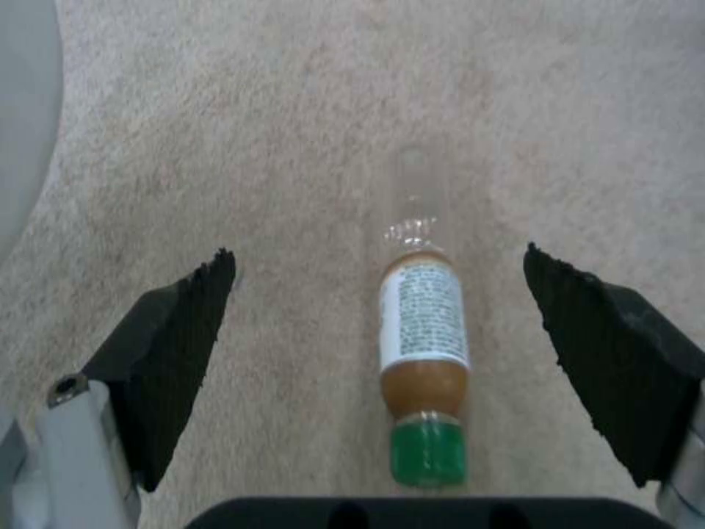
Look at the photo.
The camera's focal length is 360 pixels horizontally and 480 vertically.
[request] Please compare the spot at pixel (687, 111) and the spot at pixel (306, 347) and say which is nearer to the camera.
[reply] The spot at pixel (306, 347).
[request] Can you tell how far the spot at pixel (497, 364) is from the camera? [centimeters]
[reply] 21.4 cm.
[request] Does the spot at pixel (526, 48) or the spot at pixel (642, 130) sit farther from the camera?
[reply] The spot at pixel (526, 48).
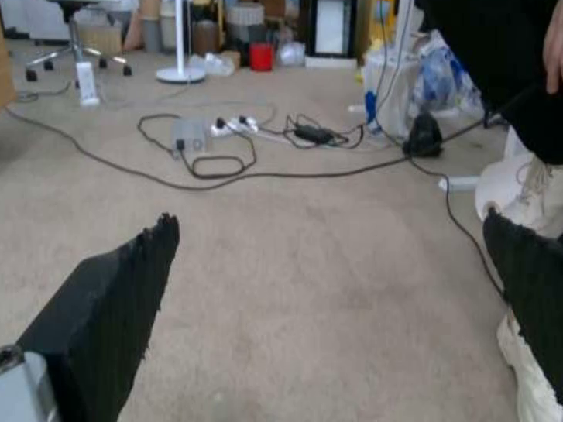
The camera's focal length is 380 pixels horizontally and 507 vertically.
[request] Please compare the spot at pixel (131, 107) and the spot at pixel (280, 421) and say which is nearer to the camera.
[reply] The spot at pixel (280, 421).
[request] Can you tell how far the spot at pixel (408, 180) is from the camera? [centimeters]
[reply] 136.3 cm.
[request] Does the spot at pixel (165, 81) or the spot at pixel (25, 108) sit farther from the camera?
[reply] The spot at pixel (165, 81).
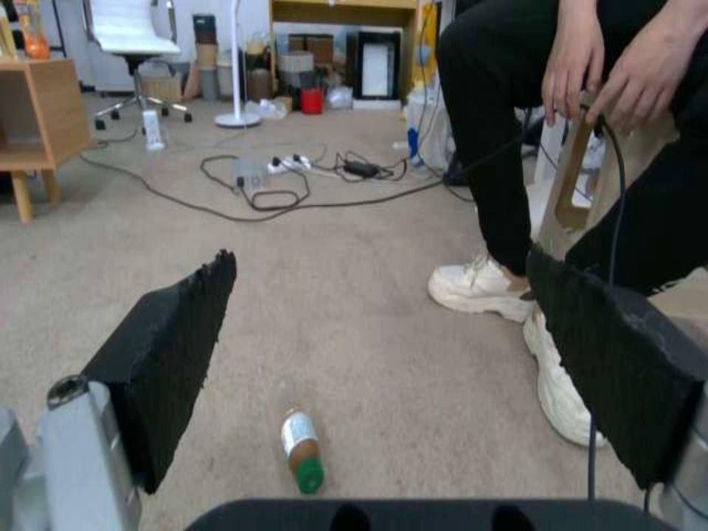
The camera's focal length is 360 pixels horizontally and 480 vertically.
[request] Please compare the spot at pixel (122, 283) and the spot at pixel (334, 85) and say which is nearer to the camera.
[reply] The spot at pixel (122, 283).
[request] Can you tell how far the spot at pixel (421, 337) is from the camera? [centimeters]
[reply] 80.9 cm.
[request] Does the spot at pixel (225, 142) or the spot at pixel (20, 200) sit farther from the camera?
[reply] The spot at pixel (225, 142).
